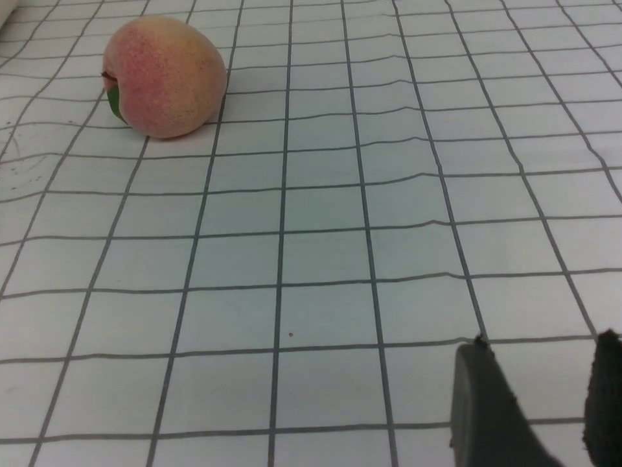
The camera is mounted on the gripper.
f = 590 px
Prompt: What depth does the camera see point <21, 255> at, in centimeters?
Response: It's about 32.7 cm away.

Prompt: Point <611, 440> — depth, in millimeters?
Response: The camera is 99 mm from point <611, 440>.

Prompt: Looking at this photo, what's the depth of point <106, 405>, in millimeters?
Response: Point <106, 405> sits about 253 mm away.

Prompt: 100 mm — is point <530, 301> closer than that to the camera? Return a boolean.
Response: False

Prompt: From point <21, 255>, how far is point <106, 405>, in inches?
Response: approx 4.8 in

